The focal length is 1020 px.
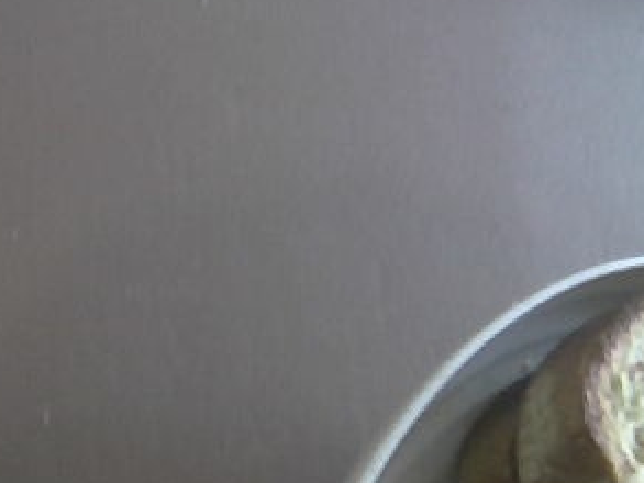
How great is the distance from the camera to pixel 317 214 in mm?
238

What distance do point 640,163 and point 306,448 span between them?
124mm

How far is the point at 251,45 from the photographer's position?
23.6cm

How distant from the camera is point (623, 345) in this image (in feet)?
0.558

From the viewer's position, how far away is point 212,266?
22.3cm

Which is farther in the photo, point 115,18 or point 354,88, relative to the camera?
point 354,88

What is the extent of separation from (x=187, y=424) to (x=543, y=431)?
0.078 metres

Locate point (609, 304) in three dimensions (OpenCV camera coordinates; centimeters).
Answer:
(5.4, 1.2, 20.4)

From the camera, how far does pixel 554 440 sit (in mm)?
169

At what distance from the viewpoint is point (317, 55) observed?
0.244 m

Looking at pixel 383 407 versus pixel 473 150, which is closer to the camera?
pixel 383 407

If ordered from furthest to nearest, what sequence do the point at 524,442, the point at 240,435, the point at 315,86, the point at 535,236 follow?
the point at 535,236 → the point at 315,86 → the point at 240,435 → the point at 524,442

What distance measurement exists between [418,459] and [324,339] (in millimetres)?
52

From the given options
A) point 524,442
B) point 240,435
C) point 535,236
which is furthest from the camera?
point 535,236

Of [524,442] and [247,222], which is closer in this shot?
[524,442]

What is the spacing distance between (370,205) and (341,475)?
6.3 cm

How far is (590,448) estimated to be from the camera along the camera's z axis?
0.162m

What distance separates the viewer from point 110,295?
21.1 centimetres

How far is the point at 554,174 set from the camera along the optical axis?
0.272m

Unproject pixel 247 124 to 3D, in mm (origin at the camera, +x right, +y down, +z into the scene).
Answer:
(-17, -27, 233)

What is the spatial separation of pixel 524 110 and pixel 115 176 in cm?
11.0

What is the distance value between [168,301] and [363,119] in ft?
0.219

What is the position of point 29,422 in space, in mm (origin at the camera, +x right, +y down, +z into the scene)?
(-59, 36, 199)
